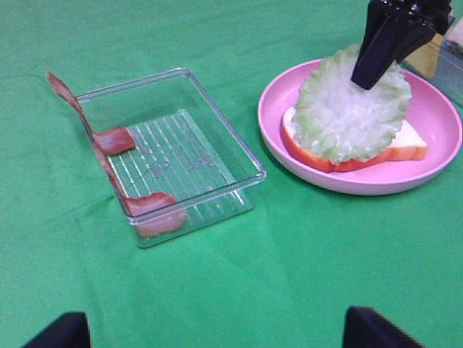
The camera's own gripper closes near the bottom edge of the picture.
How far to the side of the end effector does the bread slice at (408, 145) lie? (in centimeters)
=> right by 20.3 centimeters
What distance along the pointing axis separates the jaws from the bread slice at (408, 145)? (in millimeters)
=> approximately 387 millimeters
